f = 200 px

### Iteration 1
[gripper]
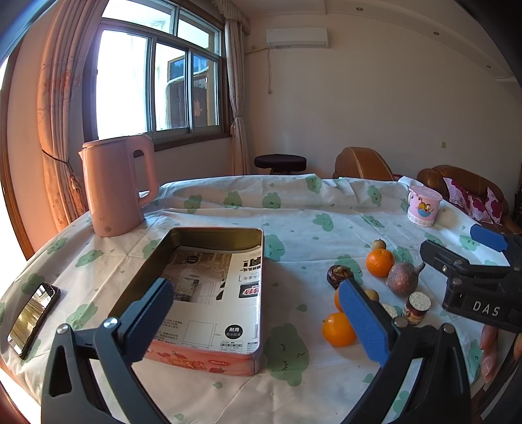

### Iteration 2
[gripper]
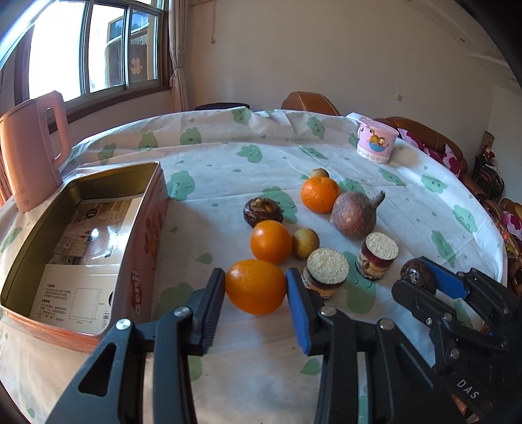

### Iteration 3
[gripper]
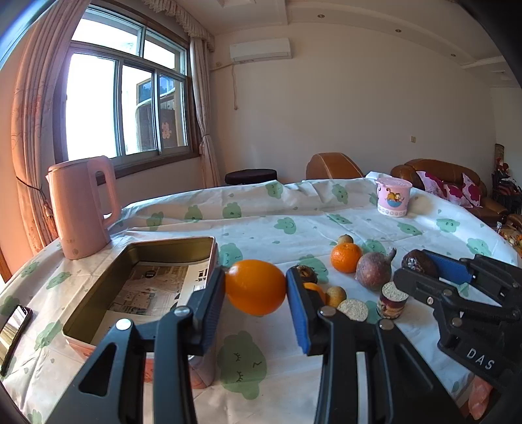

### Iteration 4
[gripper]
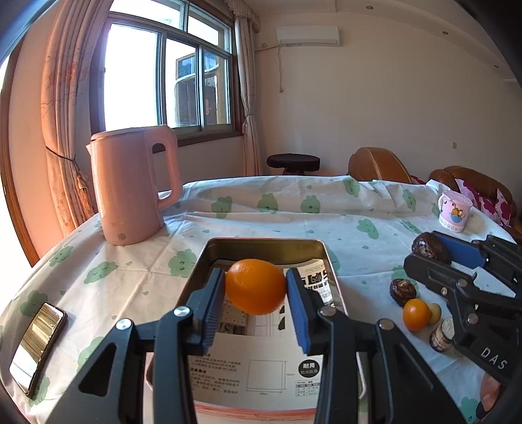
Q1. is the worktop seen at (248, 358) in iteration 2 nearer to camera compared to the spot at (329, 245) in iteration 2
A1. yes

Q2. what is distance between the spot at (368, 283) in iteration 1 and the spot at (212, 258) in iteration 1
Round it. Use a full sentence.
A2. Taking depth into account, the spot at (368, 283) in iteration 1 and the spot at (212, 258) in iteration 1 are 9 inches apart.

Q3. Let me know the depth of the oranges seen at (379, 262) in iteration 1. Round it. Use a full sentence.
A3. The oranges seen at (379, 262) in iteration 1 has a depth from the camera of 9 inches.

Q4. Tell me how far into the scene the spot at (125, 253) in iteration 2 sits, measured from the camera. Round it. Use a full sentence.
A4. The estimated depth of the spot at (125, 253) in iteration 2 from the camera is 4 inches.

